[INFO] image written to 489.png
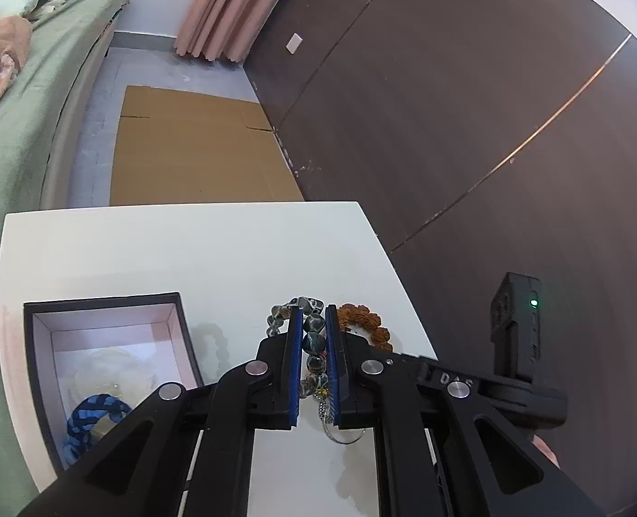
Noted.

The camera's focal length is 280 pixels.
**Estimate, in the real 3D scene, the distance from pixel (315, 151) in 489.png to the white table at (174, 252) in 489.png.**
34.4 inches

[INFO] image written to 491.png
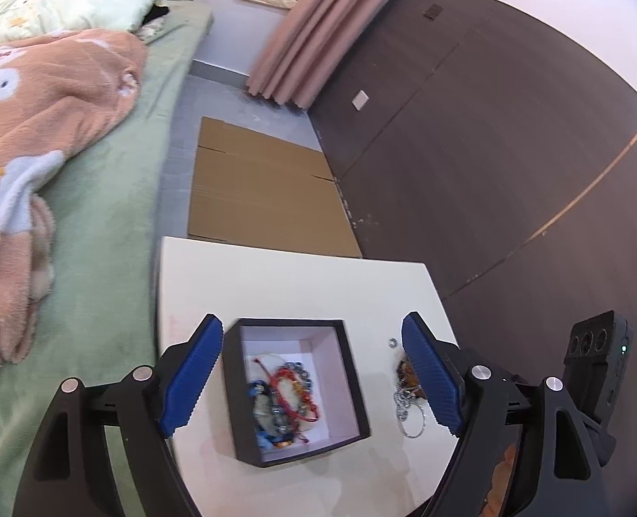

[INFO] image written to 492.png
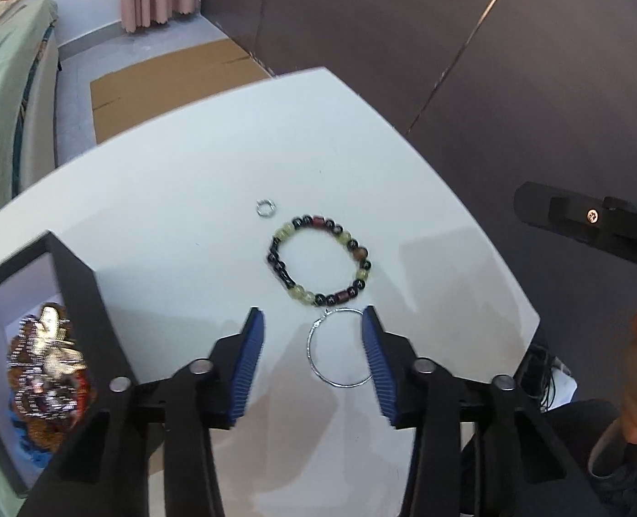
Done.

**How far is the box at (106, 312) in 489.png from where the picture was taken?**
5.2 inches

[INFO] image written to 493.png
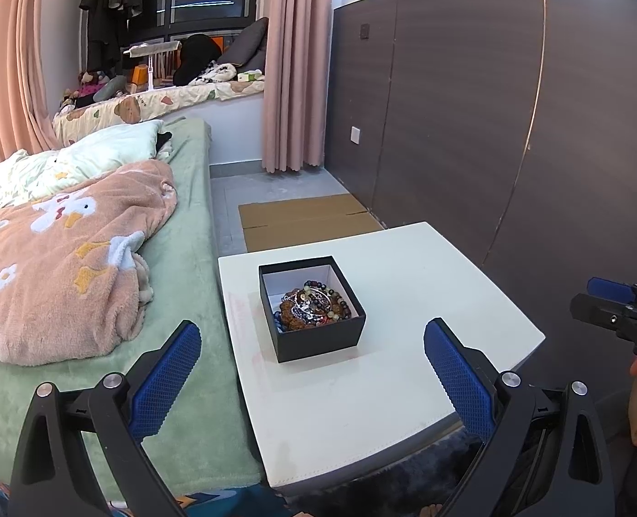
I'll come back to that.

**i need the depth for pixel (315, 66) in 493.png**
57.4 inches

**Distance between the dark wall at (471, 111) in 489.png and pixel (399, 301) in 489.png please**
21.4 inches

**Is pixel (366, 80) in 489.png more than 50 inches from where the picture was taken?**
No

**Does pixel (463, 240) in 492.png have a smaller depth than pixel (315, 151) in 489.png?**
Yes

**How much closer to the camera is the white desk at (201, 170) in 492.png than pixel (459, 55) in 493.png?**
19.8 inches

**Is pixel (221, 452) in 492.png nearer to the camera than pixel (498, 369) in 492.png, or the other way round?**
Pixel (221, 452) in 492.png

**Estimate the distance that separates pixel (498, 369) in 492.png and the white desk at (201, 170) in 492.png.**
11.3 inches

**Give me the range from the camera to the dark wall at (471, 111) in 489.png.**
21.9 inches

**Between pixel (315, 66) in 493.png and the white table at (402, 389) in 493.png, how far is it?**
70.4 inches

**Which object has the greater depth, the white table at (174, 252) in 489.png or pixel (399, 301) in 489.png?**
Pixel (399, 301) in 489.png

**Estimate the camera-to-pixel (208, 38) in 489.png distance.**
41.5 inches

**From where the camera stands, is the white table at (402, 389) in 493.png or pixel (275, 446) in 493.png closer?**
Pixel (275, 446) in 493.png

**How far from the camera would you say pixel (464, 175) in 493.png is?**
33.7 inches

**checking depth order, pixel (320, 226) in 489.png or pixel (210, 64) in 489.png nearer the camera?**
Pixel (320, 226) in 489.png

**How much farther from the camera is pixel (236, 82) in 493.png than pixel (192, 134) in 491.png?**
18.6 inches

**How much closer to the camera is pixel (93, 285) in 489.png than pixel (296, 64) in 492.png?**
24.5 inches

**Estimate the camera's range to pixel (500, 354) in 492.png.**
7.6 inches

